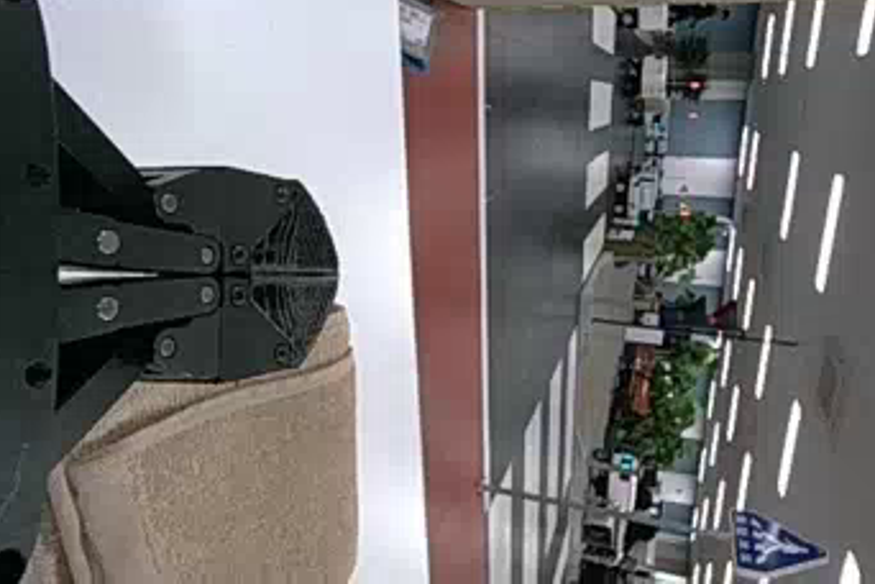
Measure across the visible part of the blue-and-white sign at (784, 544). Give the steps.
True size: about 43.9 cm
Opposite edges: (735, 544), (814, 544)
Size in the image = 814 - 735 = 79 px
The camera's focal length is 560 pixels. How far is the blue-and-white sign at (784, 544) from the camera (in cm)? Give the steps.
Depth = focal length * true size / size in the image = 560 * 43.9 / 79 = 311.2 cm
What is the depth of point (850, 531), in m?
4.63
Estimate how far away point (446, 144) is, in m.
2.74
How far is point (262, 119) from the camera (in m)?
0.32
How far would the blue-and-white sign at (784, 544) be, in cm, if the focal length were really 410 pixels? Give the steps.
Depth = focal length * true size / size in the image = 410 * 43.9 / 79 = 227.8 cm
